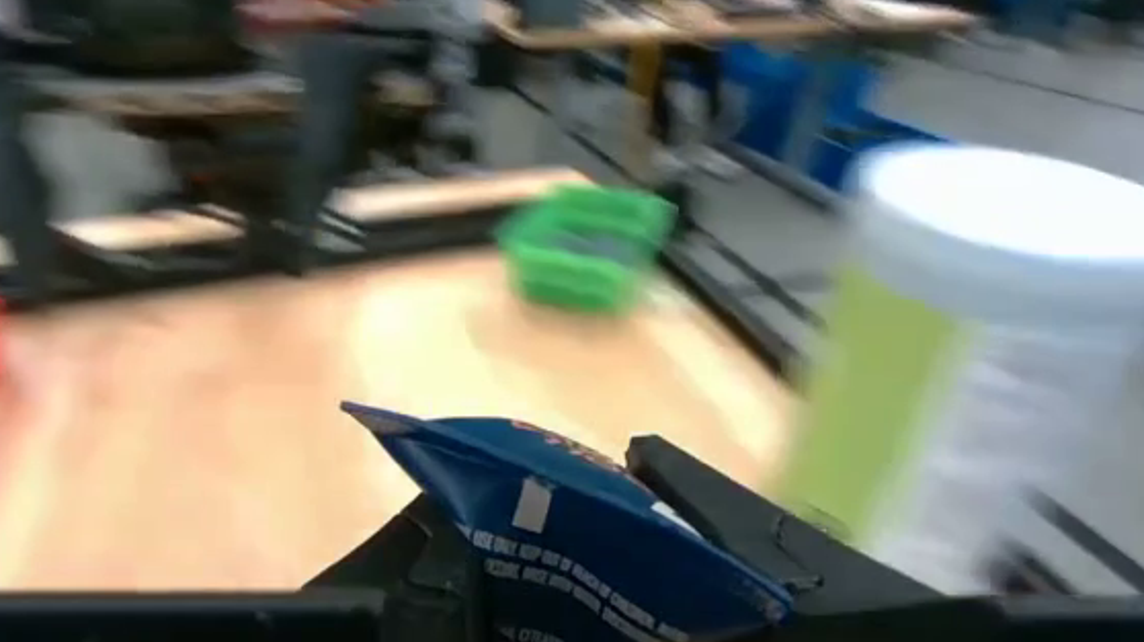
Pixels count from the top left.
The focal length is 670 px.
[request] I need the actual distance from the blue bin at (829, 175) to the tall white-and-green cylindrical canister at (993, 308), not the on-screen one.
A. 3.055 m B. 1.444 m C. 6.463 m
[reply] A
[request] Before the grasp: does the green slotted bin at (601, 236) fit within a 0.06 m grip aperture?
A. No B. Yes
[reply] A
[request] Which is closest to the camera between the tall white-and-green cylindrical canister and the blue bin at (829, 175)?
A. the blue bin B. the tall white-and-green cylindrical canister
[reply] B
